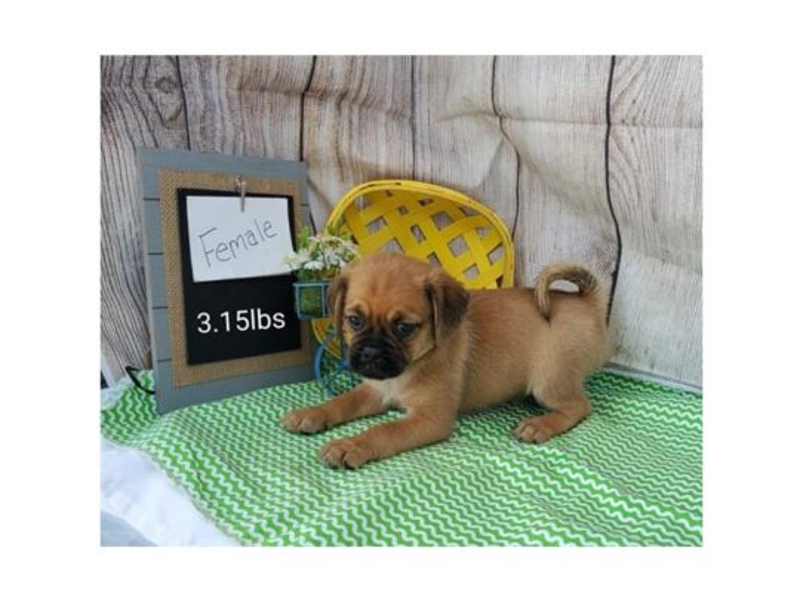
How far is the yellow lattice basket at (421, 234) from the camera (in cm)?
74.4
